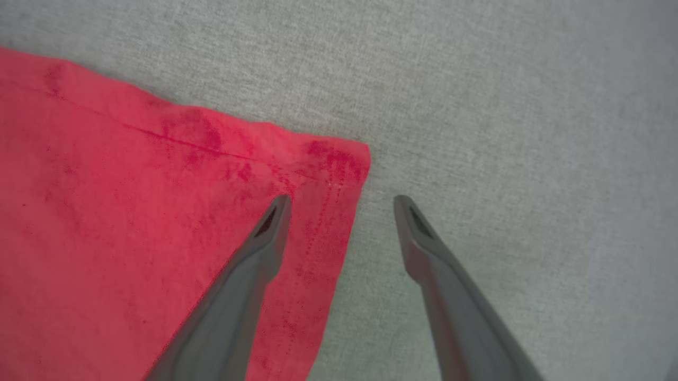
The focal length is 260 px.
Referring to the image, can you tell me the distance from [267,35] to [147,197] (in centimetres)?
9.0

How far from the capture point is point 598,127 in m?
0.151

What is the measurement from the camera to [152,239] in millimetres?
111

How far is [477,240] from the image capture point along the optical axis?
13.8cm

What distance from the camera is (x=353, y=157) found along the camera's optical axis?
0.383ft

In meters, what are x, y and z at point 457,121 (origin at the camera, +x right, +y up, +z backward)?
(0.063, 0.035, -0.134)

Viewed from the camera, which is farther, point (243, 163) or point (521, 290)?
point (521, 290)

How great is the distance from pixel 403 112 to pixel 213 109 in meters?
0.090

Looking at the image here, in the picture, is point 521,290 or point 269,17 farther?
point 521,290

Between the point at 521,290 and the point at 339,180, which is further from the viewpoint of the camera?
the point at 521,290

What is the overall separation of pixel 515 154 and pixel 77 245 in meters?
0.217

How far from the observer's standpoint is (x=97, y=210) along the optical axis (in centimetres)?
10.7

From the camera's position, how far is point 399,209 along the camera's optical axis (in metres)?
0.097

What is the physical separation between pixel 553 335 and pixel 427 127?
0.491ft

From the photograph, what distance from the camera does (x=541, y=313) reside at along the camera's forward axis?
0.147 meters

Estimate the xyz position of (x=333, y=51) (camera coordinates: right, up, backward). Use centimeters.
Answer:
(-0.1, 6.6, -12.3)

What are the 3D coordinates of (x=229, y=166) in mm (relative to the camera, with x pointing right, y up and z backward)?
(-48, 10, -114)

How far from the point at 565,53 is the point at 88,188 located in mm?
259

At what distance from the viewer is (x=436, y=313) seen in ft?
0.227

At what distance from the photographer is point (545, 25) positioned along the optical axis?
0.145 meters

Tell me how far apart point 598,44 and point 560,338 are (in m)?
0.187
